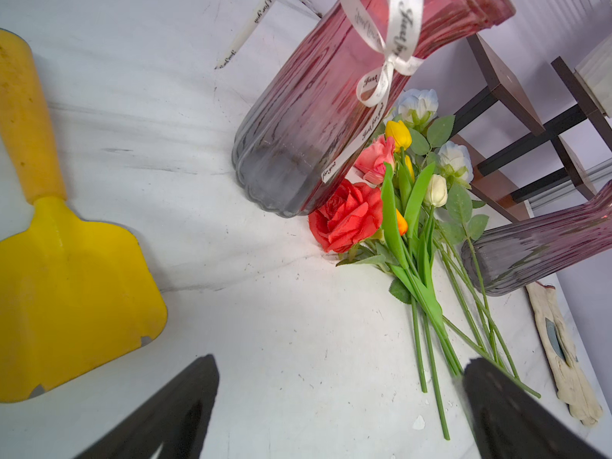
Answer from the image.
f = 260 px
### Can you confirm the ribbon lies to the right of the end effector? Return a boolean.
True

### The slim ribbed vase @ (524, 251) closer than 200 millimetres to the fingertips? Return a boolean.
False

### How far is the yellow tulip @ (397, 129) from my fingertips? In mm, please. Spell it out.
Three hundred thirty-nine millimetres.

### For the green stem @ (415, 318), what's the left/right correction for the gripper? In mm, please. Spell it out.
Right by eighty-four millimetres.

### How far does the arm still need to advance before the fingertips are even with the green stem @ (415, 318)? In mm, please. Spell it out.
One hundred sixty-three millimetres.

### How far does the camera sit from the ribbon? In mm, please. Spell it out.
One hundred thirty-four millimetres.

